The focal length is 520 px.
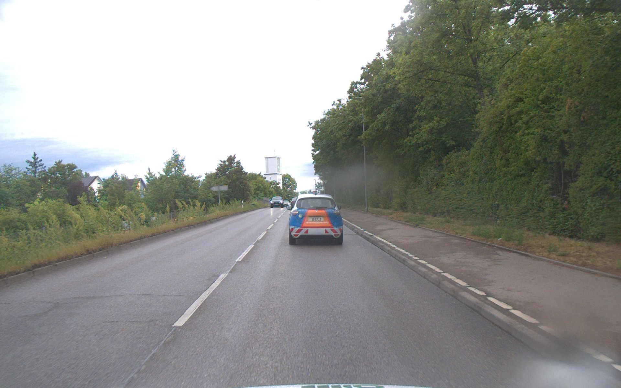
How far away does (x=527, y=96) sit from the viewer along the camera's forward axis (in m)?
14.9

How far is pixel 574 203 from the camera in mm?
12775

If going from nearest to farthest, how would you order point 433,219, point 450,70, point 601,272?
point 601,272, point 450,70, point 433,219

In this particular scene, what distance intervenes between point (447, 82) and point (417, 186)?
917cm

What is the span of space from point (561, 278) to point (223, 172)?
57983mm

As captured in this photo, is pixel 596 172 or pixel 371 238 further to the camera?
pixel 371 238

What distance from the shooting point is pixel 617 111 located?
11.8m

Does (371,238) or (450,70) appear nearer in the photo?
(371,238)

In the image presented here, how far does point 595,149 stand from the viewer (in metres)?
11.9

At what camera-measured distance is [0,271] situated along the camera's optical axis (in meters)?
9.32

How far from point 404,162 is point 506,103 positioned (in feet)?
67.8

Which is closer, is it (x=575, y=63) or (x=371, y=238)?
(x=575, y=63)

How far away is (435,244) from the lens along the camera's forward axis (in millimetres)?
14222

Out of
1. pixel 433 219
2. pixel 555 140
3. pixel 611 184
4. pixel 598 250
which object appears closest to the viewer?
pixel 598 250

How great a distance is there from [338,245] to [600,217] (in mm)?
7079

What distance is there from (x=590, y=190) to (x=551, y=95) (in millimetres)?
3728

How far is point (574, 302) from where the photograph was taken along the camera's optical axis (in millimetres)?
6601

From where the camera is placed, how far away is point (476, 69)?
784 inches

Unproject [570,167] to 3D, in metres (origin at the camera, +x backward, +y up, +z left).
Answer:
(-12.89, 0.56, -6.29)

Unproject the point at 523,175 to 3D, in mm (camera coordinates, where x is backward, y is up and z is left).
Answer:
(-15459, 438, -6161)

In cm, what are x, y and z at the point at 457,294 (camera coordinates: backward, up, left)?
(-787, -149, -214)

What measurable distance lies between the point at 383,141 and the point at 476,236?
21.6 metres

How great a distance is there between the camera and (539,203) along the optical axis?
48.4 ft
